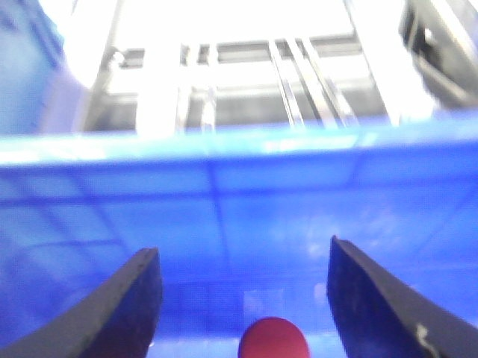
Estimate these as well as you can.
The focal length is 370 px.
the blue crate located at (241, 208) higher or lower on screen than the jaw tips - Higher.
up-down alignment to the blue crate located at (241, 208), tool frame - Down: 0.9 inches.
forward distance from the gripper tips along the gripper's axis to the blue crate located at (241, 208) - 3.6 inches.
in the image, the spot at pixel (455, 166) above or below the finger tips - Above.
